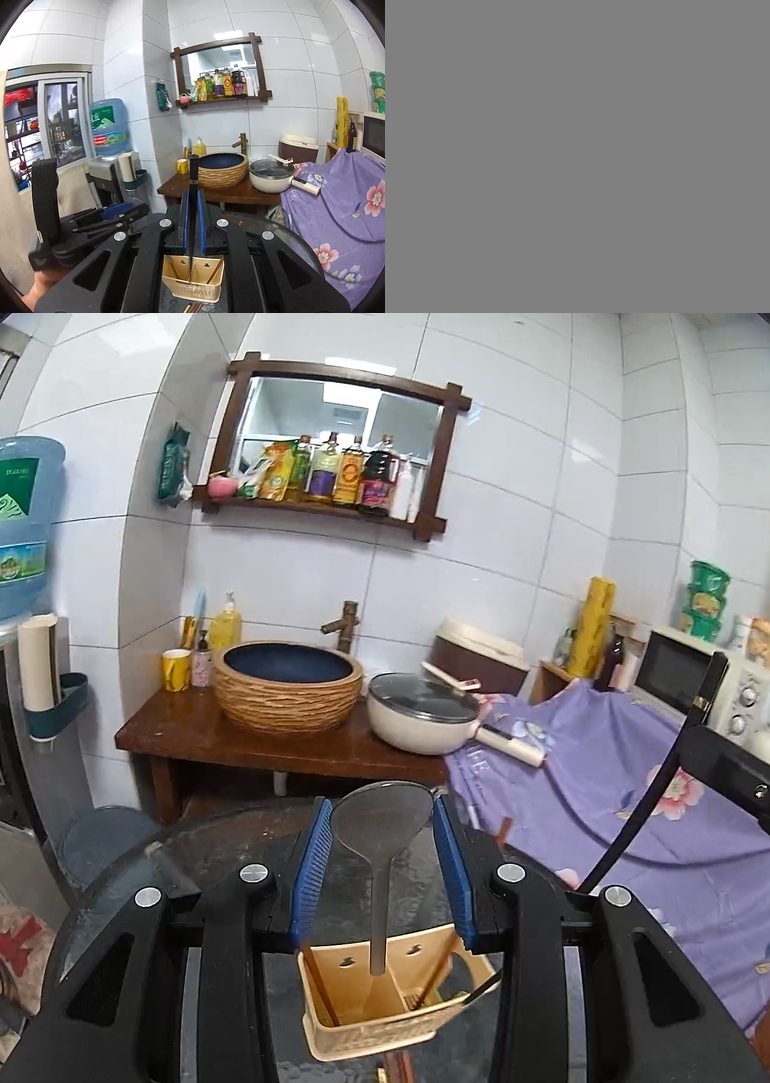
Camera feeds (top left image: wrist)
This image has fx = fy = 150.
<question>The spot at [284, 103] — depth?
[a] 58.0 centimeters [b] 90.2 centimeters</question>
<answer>b</answer>
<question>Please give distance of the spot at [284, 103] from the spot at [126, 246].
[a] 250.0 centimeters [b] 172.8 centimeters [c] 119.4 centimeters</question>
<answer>c</answer>
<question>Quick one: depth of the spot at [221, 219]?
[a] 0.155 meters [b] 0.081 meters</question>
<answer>b</answer>
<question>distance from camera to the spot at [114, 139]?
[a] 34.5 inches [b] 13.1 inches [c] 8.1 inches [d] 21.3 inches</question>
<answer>a</answer>
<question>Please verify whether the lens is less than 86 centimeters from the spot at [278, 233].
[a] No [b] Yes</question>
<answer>b</answer>
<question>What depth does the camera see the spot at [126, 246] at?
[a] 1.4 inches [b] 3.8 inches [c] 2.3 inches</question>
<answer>c</answer>
